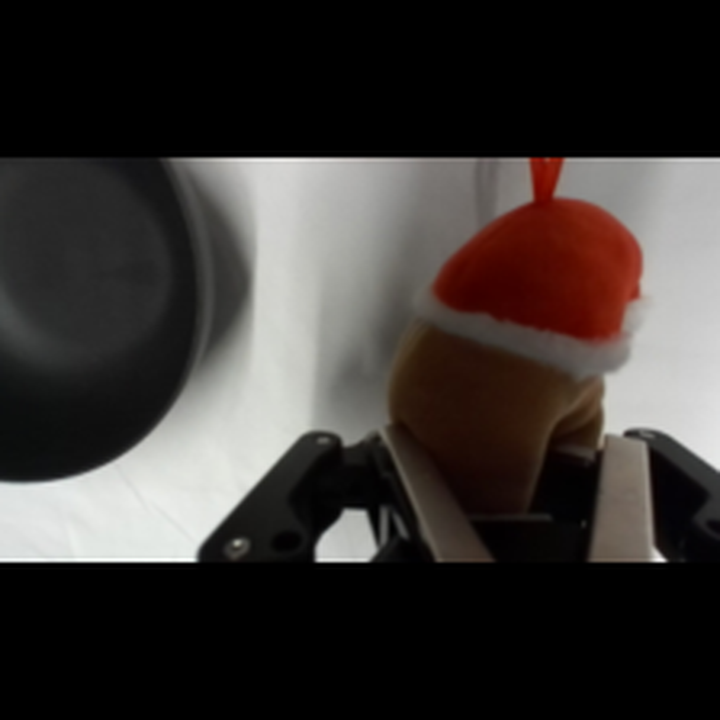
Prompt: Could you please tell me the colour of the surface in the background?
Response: White

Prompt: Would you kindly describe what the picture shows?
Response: A gripper holds a tan plush object wearing a red and white Santa-style hat, with a round dark pan or bowl to the left on a white surface.

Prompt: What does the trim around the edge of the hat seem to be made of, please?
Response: It seems to be made of soft, fluffy fabric.

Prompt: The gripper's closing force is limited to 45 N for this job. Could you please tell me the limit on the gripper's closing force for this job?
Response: The gripper's closing force is limited to 45 N.

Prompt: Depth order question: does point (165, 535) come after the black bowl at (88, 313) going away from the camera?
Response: Yes.

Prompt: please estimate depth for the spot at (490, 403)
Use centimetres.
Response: 11.0

